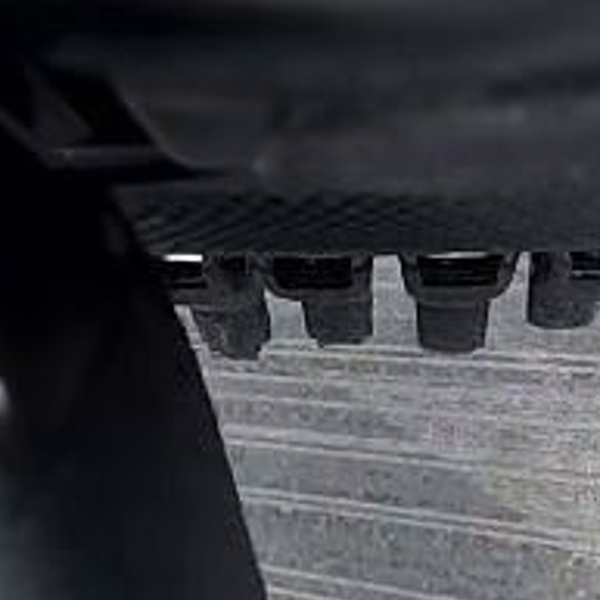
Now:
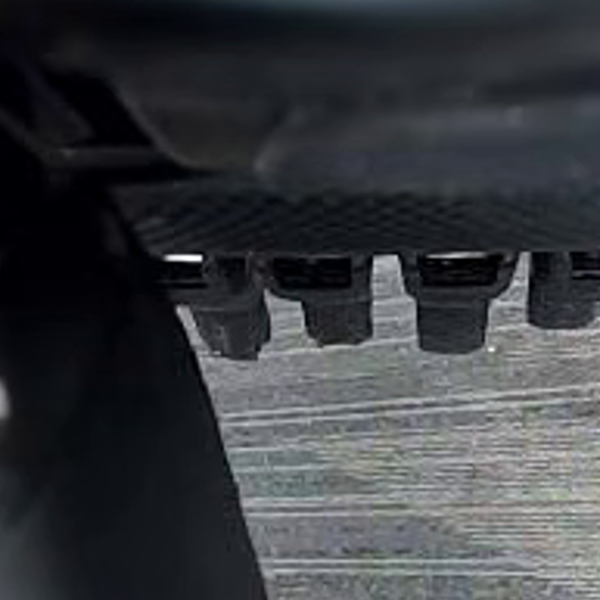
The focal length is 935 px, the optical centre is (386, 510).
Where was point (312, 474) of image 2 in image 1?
[343, 411]
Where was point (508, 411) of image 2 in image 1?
[556, 375]
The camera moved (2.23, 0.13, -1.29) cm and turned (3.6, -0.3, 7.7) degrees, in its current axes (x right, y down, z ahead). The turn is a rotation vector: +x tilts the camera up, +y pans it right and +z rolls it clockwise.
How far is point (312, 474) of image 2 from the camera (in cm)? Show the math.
Same point in image 1: (343, 411)
Lens distortion: small
Without the rotation = (343, 411) rotated by (-3.6, 0.3, -7.7) degrees = (339, 476)
Parallax in x = 339 − 312 = 27 px
Pixels from centre = 339 − 386 = -47 px
Depth = (focal length × move right − pixels from centre × move ahead) ÷ parallax = (935 × 2.23 − (-47) × (-1.29)) ÷ 27 = (2085.05 − 60.63) ÷ 27 = 2024.42 ÷ 27 = 75.0 cm
